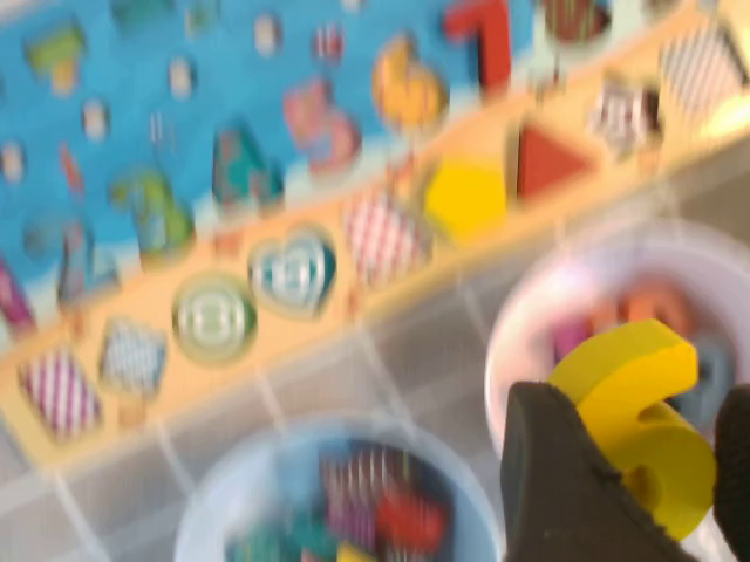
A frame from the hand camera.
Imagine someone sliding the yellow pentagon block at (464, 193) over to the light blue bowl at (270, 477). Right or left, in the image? Left
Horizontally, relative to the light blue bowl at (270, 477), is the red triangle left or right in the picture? Right
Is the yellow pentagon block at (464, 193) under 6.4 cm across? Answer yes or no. Yes
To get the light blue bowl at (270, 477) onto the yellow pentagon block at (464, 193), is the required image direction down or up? Up
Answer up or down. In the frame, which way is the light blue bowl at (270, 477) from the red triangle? Down
